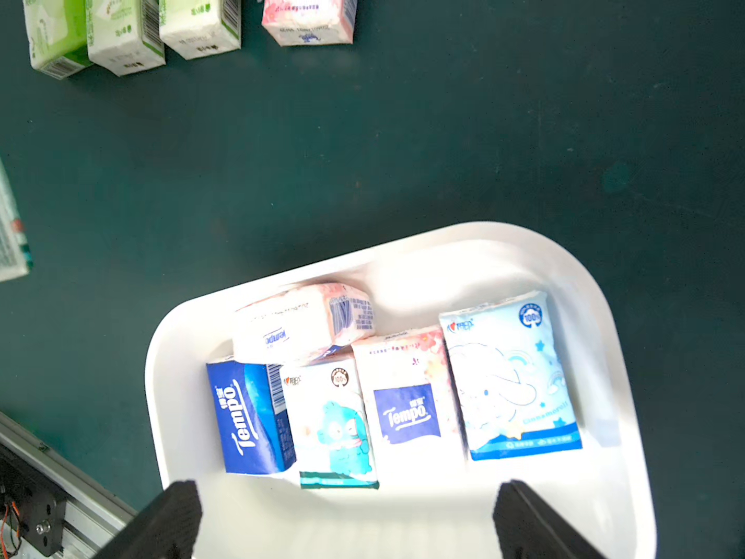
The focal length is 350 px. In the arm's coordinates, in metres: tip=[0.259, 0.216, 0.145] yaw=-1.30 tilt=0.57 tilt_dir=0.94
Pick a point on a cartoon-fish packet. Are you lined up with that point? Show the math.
Cartoon-fish packet: at (323, 397)
Spot straight below the gripper: (413, 405)
Offset right in the picture ≈ -0.052 m
Offset up in the picture ≈ -0.001 m
Picture right, in the arm's axes = (cos(yaw), sin(yaw)) = (cos(-1.30), sin(-1.30)) = (0.267, -0.964)
Picture up, in the arm's axes = (-sin(yaw), cos(yaw)) = (0.964, 0.267)
Move = offset right × picture right + offset up × picture up = -0.052 × (0.267, -0.964) + (-0.001) × (0.964, 0.267) = (-0.015, 0.050) m
Target = tip + move = (0.259, 0.216) + (-0.015, 0.050) = (0.244, 0.266) m
Distance to move = √((-0.015)² + 0.050²) = 0.052 m
Lined up (within 0.02 m)? 0.052 ≥ 0.02, so no
